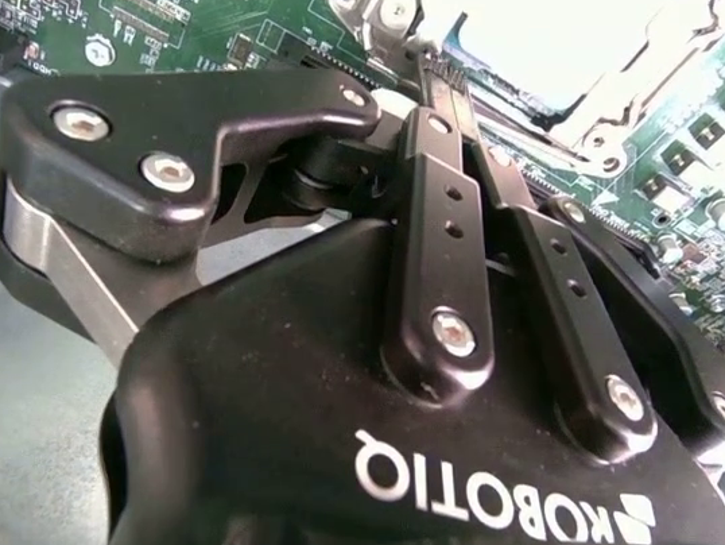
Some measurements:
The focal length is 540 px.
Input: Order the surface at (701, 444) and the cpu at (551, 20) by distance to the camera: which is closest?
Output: The surface at (701, 444)
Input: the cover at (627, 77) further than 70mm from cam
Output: Yes
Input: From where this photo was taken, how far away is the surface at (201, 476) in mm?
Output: About 48mm
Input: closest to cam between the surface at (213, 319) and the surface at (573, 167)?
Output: The surface at (213, 319)
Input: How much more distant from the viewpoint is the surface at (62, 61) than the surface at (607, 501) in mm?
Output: About 91mm
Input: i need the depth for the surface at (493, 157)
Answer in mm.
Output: About 114mm
